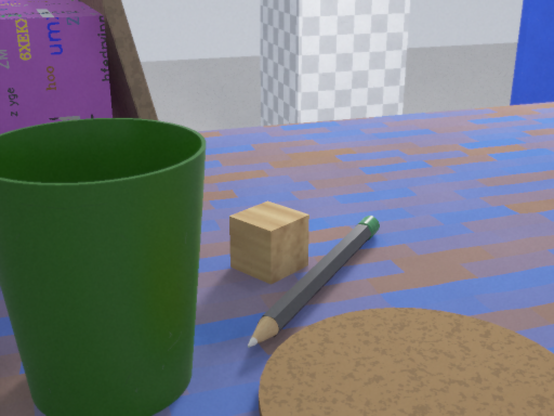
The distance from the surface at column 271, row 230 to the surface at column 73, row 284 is 0.093 meters.
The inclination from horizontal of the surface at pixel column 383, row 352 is 0°.
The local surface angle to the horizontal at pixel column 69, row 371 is 85°.
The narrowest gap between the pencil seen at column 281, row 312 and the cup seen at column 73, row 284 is 0.016 meters.
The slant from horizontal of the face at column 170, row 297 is 84°.
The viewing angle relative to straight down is 69°.
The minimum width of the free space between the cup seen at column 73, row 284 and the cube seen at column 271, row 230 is 0.045 meters.
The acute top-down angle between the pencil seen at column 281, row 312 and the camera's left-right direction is 63°.
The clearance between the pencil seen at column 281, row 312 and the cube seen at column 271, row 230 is 0.006 meters.
